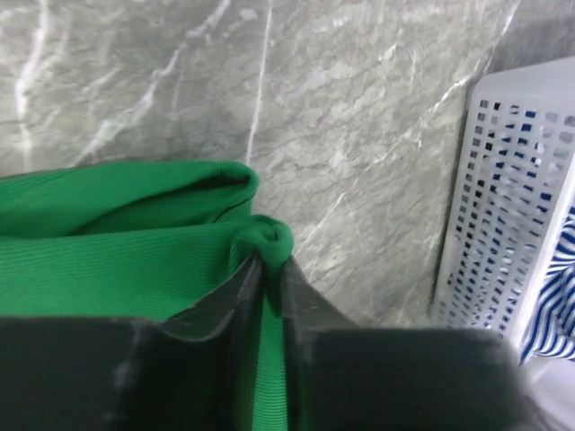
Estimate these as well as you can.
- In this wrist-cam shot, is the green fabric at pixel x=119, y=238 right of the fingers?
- No.
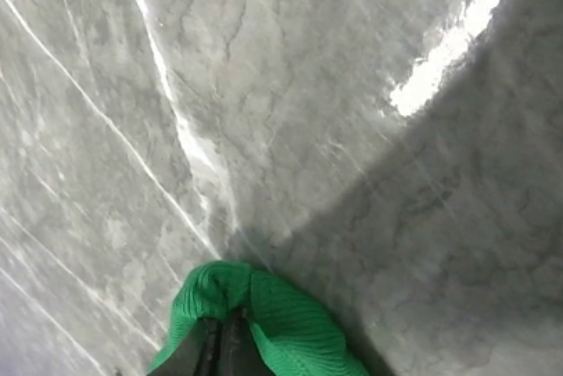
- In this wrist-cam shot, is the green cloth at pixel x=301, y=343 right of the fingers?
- Yes.
